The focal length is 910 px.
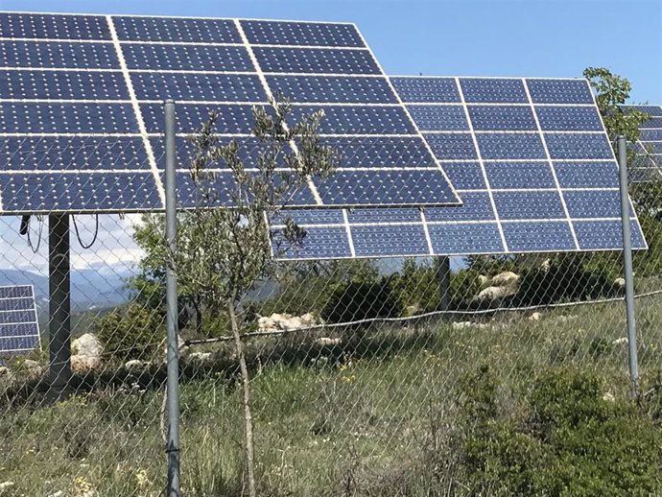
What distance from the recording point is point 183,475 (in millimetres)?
5859

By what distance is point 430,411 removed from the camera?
21.2 ft

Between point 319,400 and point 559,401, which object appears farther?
point 319,400

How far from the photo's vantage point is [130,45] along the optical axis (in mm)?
11164

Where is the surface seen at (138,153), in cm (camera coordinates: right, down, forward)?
(-174, -86, 821)

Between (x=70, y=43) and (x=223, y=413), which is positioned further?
(x=70, y=43)

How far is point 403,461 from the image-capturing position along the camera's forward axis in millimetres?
6449

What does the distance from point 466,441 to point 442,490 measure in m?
0.36

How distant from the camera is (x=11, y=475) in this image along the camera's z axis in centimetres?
671

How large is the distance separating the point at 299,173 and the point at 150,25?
7.77 meters

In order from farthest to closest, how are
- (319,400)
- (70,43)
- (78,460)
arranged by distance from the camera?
(70,43) > (319,400) > (78,460)

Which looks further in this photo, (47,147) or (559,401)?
(47,147)

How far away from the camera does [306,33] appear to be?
12.5 m

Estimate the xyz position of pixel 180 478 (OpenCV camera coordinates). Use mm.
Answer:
(-967, 1480, 5836)

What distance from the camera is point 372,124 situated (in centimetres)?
1009

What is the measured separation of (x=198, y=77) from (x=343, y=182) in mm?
3089

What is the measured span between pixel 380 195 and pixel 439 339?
12.0 ft

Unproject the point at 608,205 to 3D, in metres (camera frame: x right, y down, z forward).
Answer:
(4.42, -0.68, 14.41)

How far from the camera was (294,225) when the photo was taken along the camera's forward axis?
4.75m

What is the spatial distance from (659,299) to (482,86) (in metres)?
6.60

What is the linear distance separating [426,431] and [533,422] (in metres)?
0.81

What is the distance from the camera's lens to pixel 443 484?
5.98 meters

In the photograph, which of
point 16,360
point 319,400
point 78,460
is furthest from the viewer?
point 16,360
